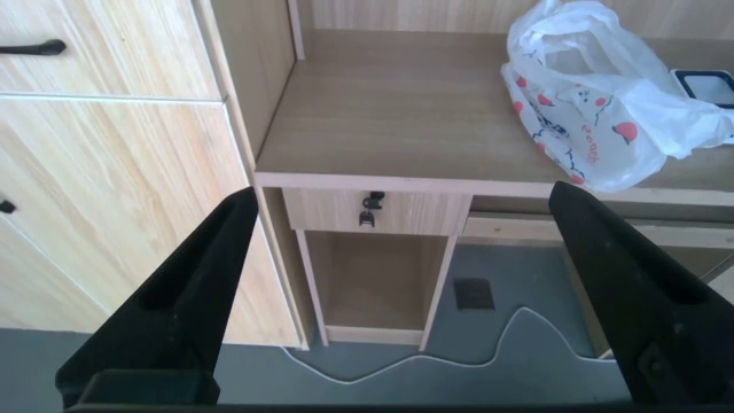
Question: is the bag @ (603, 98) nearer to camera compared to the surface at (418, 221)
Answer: yep

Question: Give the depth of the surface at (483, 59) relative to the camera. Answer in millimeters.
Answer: 752 mm

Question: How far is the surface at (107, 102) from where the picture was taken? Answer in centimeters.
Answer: 45.7 cm

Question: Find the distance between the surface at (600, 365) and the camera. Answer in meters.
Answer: 1.057 m

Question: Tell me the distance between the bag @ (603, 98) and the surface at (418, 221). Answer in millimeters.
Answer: 308 mm

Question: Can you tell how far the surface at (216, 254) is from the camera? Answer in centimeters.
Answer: 9.7 cm

